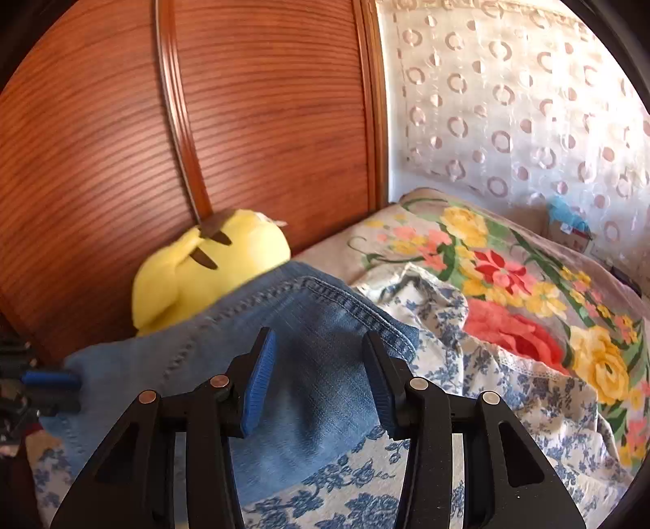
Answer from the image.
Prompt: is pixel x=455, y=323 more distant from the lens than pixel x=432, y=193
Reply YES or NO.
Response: NO

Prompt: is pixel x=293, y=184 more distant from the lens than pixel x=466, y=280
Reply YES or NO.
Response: YES

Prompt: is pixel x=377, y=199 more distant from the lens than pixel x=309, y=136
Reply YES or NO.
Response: YES

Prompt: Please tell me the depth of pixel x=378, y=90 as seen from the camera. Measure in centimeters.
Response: 78.5 centimetres, roughly.

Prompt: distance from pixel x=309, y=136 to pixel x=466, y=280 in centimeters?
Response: Just about 64.1 centimetres.

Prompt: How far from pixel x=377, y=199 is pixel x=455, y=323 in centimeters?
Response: About 74.3 centimetres.

